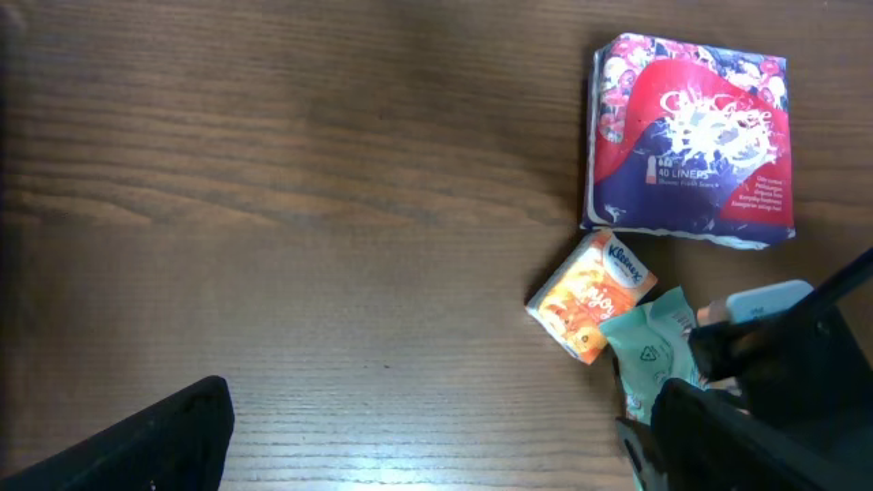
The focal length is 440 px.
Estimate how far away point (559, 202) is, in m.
0.32
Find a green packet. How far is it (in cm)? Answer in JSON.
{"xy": [644, 333], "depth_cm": 27.9}
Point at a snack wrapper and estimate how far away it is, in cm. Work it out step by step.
Pixel: (602, 280)
Edges: (555, 337), (630, 252)
Size in the image = √((630 − 555)² + (337 − 252)²) = 113 px
Real size ≈ 7.5 cm
Depth = focal length × real size ÷ size in the image = 440 × 7.5 ÷ 113 = 29.2 cm
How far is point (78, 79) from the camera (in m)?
0.27
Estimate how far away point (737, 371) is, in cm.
17.5
